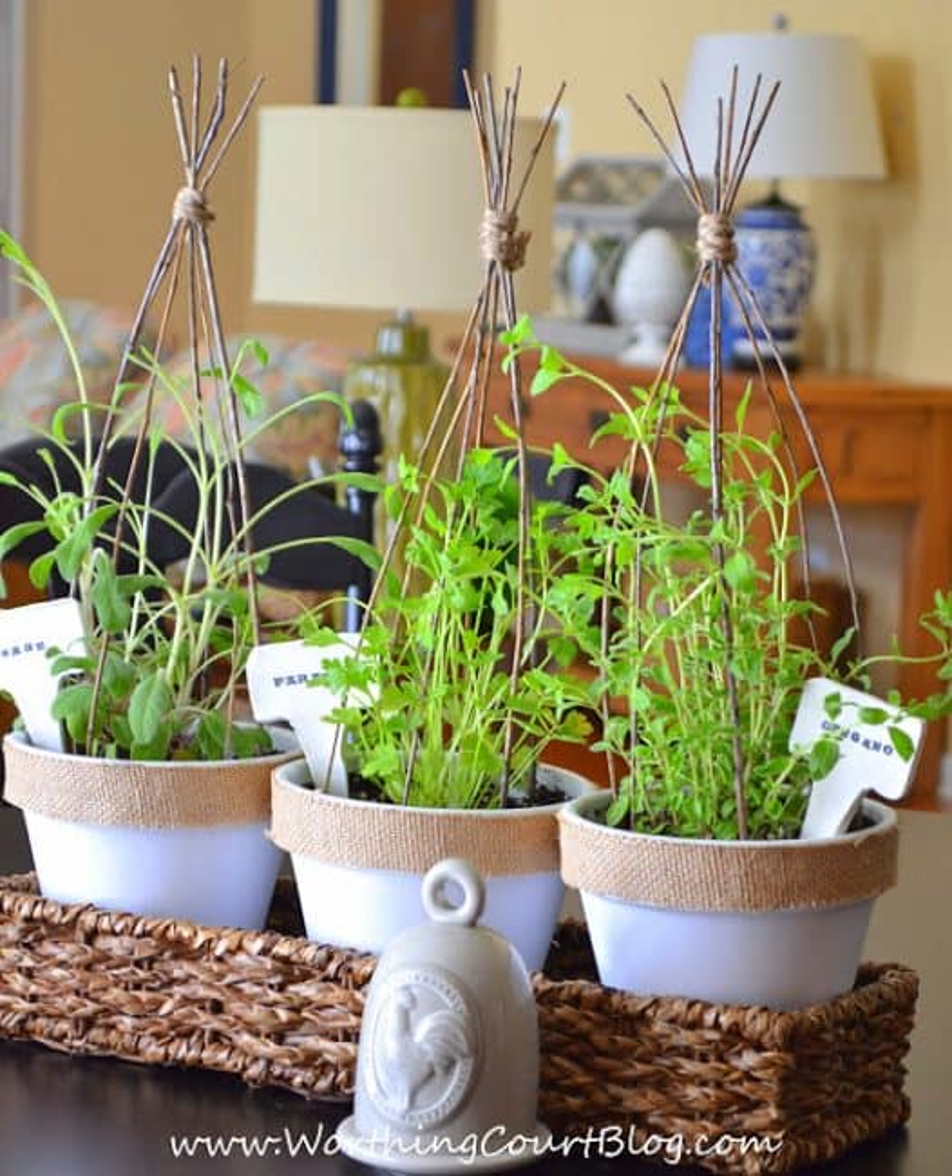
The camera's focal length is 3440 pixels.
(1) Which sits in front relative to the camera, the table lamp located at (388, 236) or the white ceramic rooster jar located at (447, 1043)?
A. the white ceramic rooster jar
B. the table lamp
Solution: A
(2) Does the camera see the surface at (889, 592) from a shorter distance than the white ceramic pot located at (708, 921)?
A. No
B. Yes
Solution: A
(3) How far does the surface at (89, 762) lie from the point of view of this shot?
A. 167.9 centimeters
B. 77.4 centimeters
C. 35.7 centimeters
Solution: A
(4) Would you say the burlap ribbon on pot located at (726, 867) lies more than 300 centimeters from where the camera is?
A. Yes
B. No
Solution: B
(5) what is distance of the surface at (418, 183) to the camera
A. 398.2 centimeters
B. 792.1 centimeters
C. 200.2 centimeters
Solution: A
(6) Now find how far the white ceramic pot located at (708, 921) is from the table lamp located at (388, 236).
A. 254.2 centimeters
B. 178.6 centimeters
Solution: A
